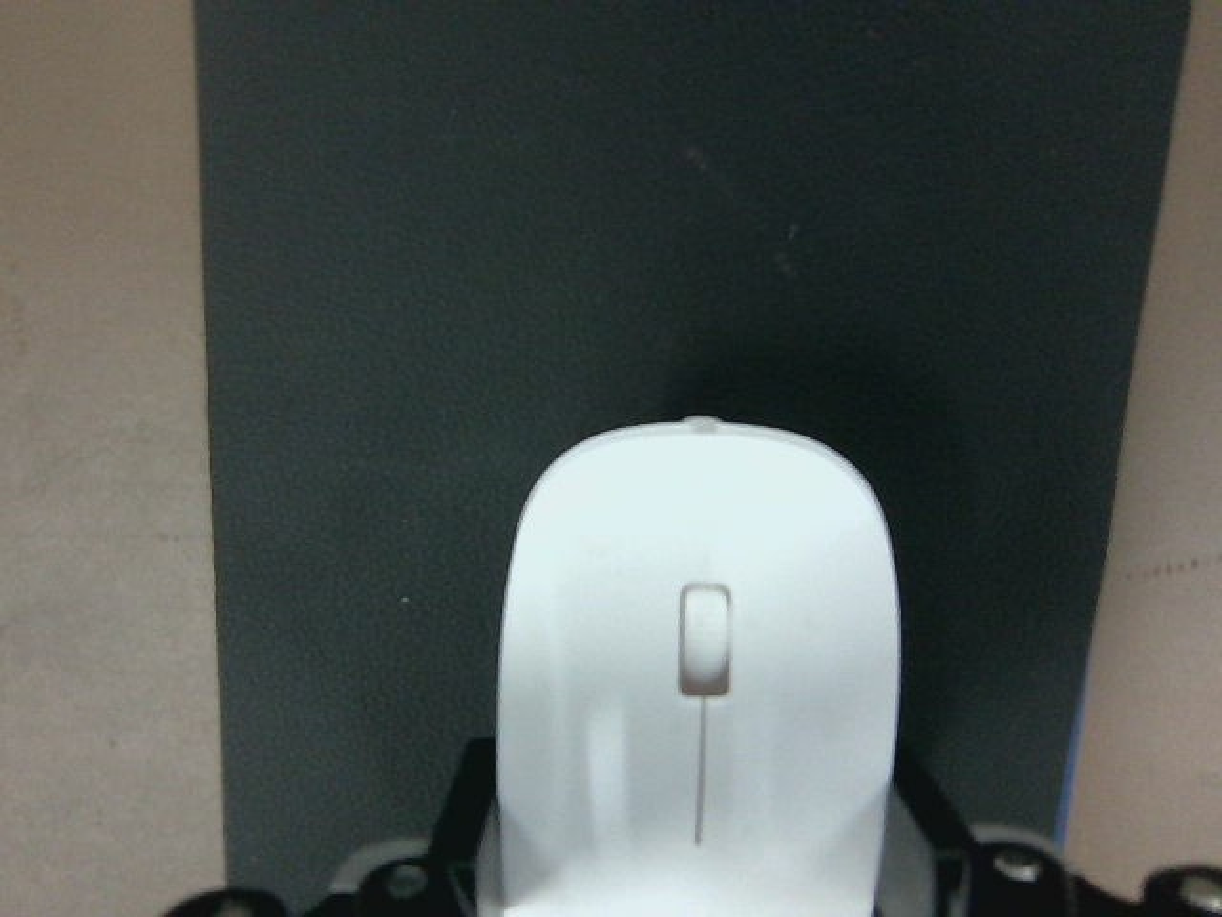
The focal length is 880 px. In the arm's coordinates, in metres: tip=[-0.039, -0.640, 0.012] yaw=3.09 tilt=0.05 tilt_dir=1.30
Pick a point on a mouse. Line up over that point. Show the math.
Mouse: at (697, 688)
Going straight down, the gripper lands at: (682, 784)
Offset right in the image ≈ 0.000 m
Offset up in the image ≈ 0.030 m
Image right, in the arm's axes = (cos(yaw), sin(yaw)) = (cos(3.09), sin(3.09)) = (-0.999, 0.052)
Image up, in the arm's axes = (-sin(yaw), cos(yaw)) = (-0.052, -0.999)
Move = offset right * image right + offset up * image up = 0.000 * (-0.999, 0.052) + 0.030 * (-0.052, -0.999) = (-0.002, -0.030) m
Goal = tip + move = (-0.039, -0.640) + (-0.002, -0.030) = (-0.041, -0.670) m
Distance to move = sqrt((-0.002)^2 + (-0.030)^2) = 0.030 m
Lined up before moving (within 0.02 m)? 0.030 >= 0.02, so no
